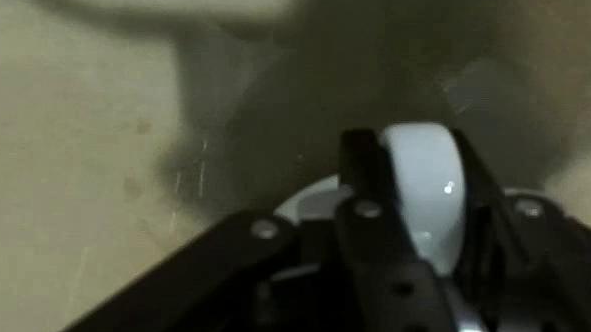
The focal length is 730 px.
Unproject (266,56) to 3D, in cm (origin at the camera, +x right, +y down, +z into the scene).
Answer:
(-0.8, -2.9, 18.9)

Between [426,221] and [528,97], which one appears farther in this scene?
[528,97]

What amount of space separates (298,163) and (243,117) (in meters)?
0.021

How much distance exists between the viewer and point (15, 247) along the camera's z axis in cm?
21.6

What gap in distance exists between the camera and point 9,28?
182 millimetres

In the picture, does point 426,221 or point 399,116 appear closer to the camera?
point 426,221

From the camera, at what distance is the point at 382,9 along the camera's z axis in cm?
18.4

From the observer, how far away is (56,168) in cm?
20.3

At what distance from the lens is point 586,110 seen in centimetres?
20.1

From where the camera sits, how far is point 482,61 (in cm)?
19.3

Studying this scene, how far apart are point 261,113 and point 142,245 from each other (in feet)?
0.183

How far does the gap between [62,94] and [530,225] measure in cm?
12.5

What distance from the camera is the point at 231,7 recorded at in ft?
0.598

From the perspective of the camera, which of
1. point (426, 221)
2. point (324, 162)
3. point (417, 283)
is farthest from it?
point (324, 162)

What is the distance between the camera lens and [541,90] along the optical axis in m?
0.197

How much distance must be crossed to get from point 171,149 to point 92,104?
0.025 meters

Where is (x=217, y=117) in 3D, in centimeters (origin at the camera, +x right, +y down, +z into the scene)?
(-2.1, -1.3, 19.8)

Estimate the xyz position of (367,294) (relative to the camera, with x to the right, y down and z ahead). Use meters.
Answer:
(0.009, 0.017, 0.097)

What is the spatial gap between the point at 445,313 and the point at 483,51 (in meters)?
0.113

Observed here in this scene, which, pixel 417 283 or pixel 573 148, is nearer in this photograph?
pixel 417 283

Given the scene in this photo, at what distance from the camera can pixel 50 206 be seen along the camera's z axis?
0.209 metres

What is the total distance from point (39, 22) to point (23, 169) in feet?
0.145

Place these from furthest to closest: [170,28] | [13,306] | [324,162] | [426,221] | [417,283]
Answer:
[13,306] > [324,162] > [170,28] > [426,221] > [417,283]
